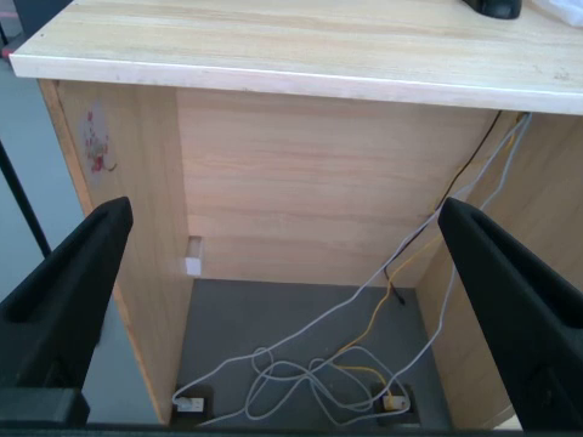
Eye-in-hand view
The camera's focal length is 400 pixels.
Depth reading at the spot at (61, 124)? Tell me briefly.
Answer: The spot at (61, 124) sits about 14.8in away.
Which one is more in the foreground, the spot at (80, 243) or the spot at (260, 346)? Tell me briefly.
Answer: The closer one is the spot at (80, 243).
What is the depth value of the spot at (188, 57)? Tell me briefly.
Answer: 13.4in from the camera.
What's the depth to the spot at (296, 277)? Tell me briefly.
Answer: It's roughly 51.5in from the lens.
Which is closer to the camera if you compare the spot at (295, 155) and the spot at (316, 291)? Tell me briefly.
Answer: The closer one is the spot at (295, 155).
